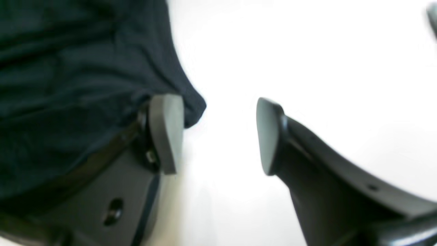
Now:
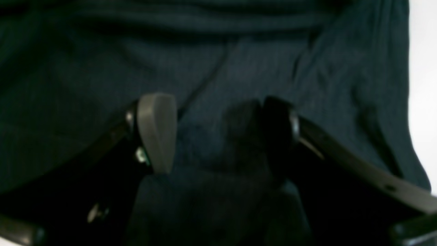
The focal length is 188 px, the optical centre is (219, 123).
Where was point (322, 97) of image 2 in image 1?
[125, 86]
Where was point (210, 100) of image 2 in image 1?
[50, 102]
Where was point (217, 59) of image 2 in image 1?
[53, 77]
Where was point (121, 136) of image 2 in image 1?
on the gripper
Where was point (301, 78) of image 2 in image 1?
[111, 78]
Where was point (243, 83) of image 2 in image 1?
[73, 88]
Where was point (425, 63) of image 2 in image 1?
[189, 57]
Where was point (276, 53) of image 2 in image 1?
[93, 67]
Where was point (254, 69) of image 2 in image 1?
[79, 78]
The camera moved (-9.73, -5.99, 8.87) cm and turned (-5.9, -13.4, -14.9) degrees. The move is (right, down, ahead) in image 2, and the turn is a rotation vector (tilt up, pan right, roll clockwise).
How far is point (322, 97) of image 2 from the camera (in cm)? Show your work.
Same point in image 1: (125, 86)
Lens distortion: small
Without the rotation = (125, 86) rotated by (5.9, 13.4, 14.9) degrees = (187, 53)
Parallax in x = 187 - 322 = -135 px
Pixels from centre = 187 - 219 = -32 px
Depth = (focal length × move right - pixels from centre × move ahead) / parallax = (188 × (-9.73) - (-32) × 8.87) / (-135) = (-1829.24 - (-283.84)) / (-135) = -1545.4 / (-135) = 11.4 cm
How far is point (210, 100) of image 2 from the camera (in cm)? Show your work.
Same point in image 1: (50, 102)
Lens distortion: small
Without the rotation = (50, 102) rotated by (5.9, 13.4, 14.9) degrees = (125, 55)
Parallax in x = 125 - 210 = -85 px
Pixels from centre = 125 - 219 = -94 px
Depth = (focal length × move right - pixels from centre × move ahead) / parallax = (188 × (-9.73) - (-94) × 8.87) / (-85) = (-1829.24 - (-833.78)) / (-85) = -995.46 / (-85) = 11.7 cm
